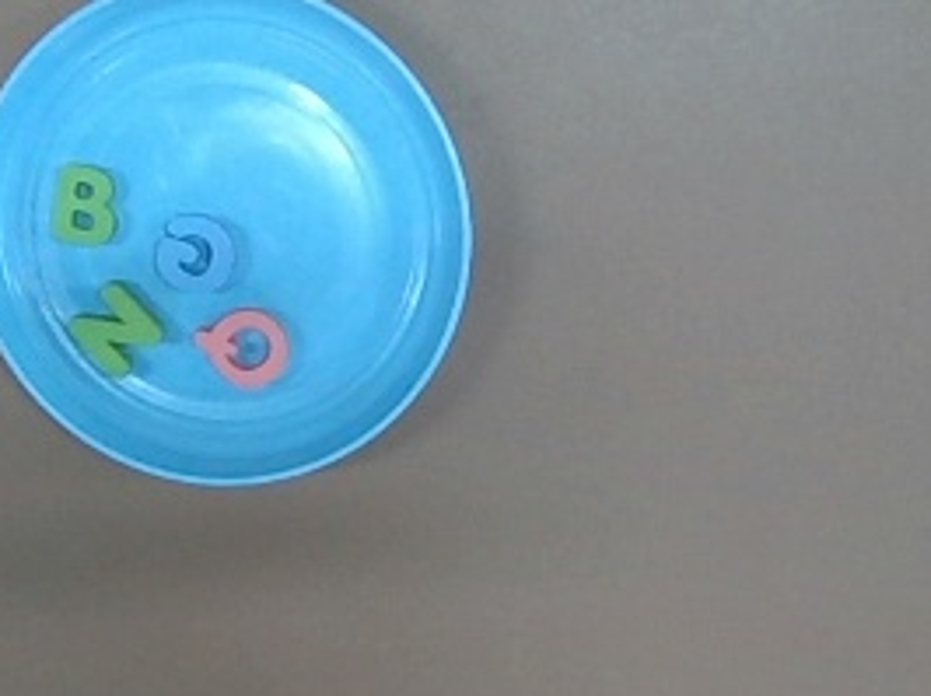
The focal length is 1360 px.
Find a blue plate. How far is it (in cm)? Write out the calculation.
Position in the image: (215, 197)
Edge pixels: (36, 47), (400, 410)
Size in the image = sqrt((400 - 36)^2 + (410 - 47)^2) = 514 px
Real size: about 19.8 cm
Depth = focal length * real size / size in the image = 1360 * 19.8 / 514 = 52.4 cm
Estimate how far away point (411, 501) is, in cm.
58.3
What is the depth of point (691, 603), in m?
0.594
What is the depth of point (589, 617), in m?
0.596
